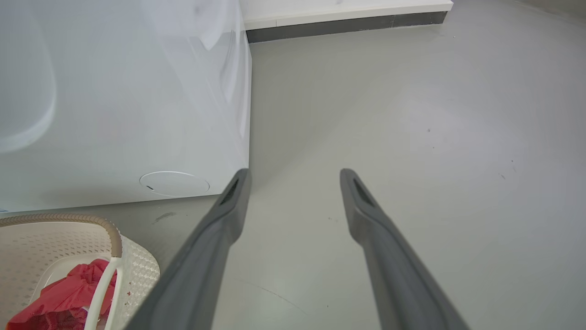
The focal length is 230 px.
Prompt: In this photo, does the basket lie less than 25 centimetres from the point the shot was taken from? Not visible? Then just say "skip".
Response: no

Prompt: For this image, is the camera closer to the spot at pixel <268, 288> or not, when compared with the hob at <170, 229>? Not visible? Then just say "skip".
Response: skip

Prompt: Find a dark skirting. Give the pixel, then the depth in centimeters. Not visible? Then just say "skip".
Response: <343, 24>, 76.3 centimetres

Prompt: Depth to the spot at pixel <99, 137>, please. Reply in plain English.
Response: It's about 28.3 centimetres away.

